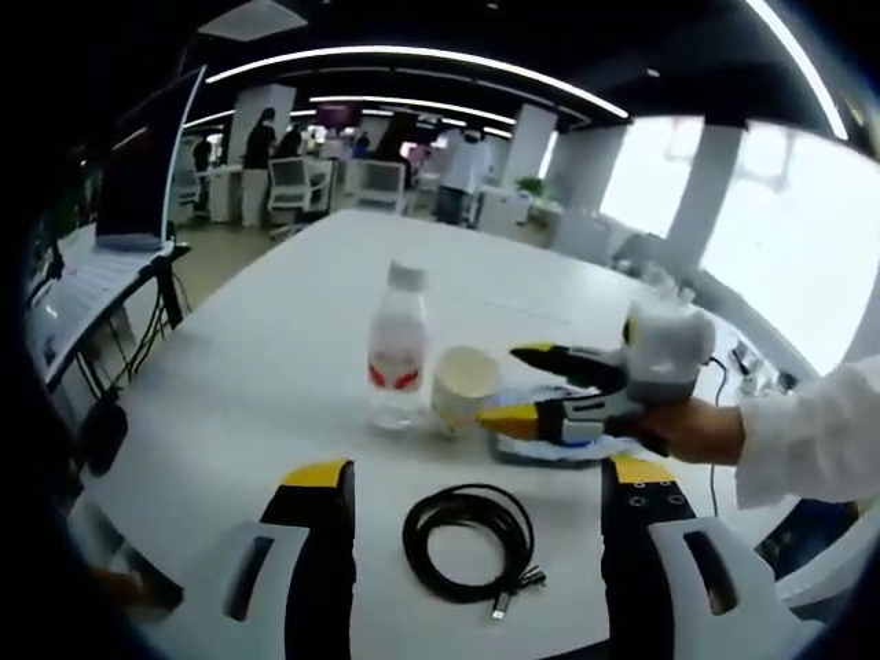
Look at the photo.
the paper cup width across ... 2.0 inches
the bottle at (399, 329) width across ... 1.9 inches
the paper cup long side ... 3.4 inches
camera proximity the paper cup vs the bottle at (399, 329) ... The bottle
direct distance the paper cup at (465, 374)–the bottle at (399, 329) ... 3.3 inches
